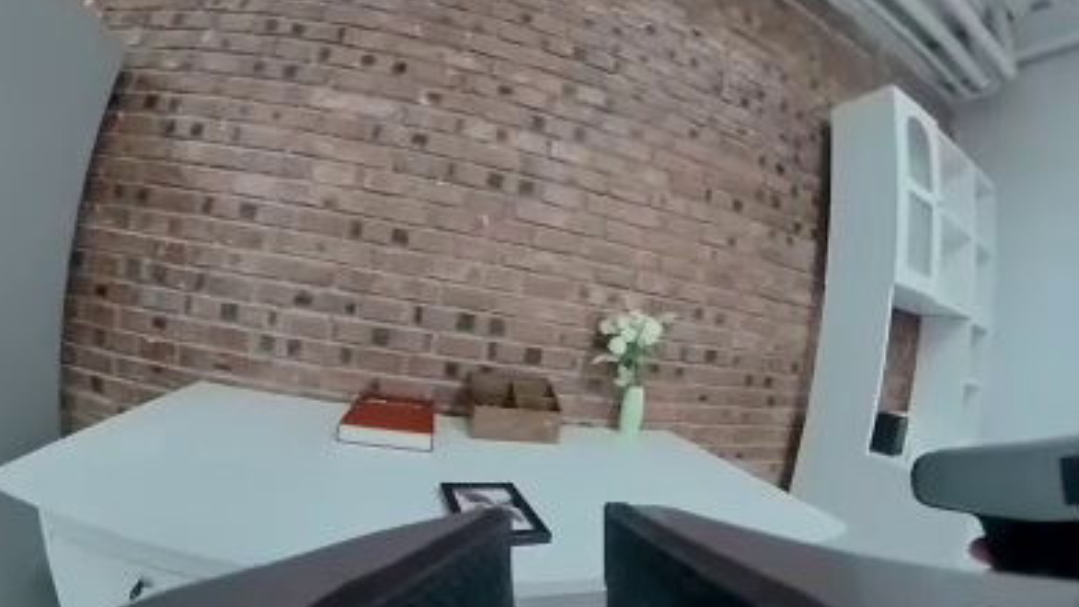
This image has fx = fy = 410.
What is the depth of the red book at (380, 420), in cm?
74.0
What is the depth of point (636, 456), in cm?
86.1
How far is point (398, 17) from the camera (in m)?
0.866
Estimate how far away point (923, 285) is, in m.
1.072
